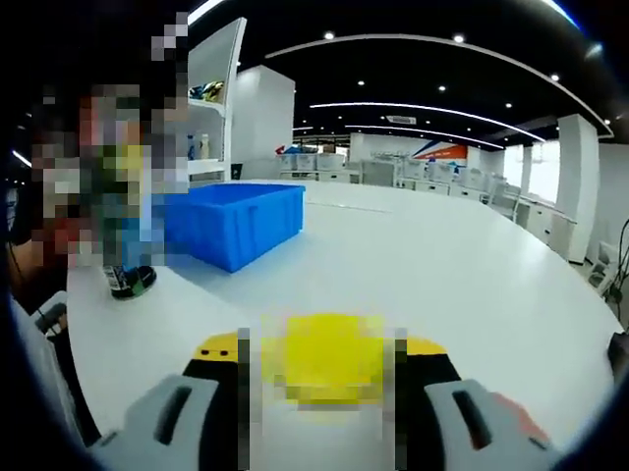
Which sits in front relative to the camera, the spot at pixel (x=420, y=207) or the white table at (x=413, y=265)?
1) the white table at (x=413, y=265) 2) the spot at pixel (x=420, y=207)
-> 1) the white table at (x=413, y=265)
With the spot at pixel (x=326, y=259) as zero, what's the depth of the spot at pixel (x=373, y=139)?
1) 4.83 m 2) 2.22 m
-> 1) 4.83 m
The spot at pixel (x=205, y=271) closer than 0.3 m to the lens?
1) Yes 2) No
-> 1) Yes
